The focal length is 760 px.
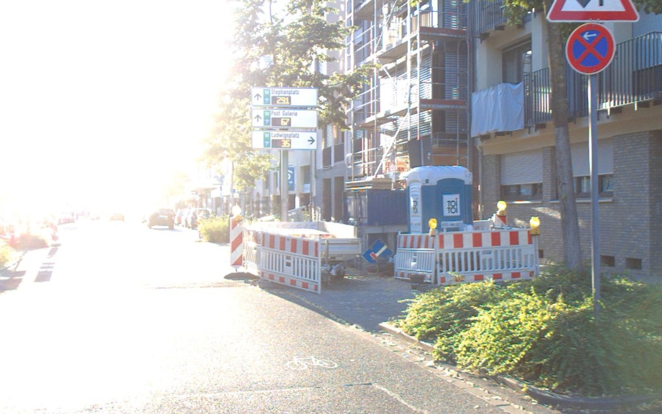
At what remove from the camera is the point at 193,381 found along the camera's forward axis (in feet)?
22.8

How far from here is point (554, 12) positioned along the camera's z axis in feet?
19.6

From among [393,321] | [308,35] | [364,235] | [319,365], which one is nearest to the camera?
[319,365]

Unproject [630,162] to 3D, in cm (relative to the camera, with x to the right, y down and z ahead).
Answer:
(639, -90, 1581)

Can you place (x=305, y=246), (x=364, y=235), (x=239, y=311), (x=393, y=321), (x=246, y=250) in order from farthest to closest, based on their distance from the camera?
(x=364, y=235)
(x=246, y=250)
(x=305, y=246)
(x=239, y=311)
(x=393, y=321)

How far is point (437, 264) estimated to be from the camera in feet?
48.1

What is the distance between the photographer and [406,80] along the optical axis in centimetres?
2558

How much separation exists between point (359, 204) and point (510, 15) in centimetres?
998

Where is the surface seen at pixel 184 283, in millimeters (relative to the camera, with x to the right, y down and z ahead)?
(-2964, 1487, 15668)

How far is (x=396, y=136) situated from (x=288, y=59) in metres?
4.32

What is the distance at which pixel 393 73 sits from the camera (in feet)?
87.9

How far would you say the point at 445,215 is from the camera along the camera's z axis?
52.0 feet

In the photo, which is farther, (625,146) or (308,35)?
(308,35)

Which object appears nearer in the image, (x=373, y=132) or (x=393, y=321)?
(x=393, y=321)

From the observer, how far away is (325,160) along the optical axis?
1590 inches

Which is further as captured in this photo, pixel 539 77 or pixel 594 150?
pixel 539 77

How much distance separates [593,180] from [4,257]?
50.9 ft

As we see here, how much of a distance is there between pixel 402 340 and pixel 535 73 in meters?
12.1

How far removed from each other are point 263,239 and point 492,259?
5351 millimetres

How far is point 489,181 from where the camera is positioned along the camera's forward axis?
2213 cm

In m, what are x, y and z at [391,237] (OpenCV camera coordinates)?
(1.47, 0.69, 18.18)

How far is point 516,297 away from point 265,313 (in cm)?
440

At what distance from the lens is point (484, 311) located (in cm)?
794
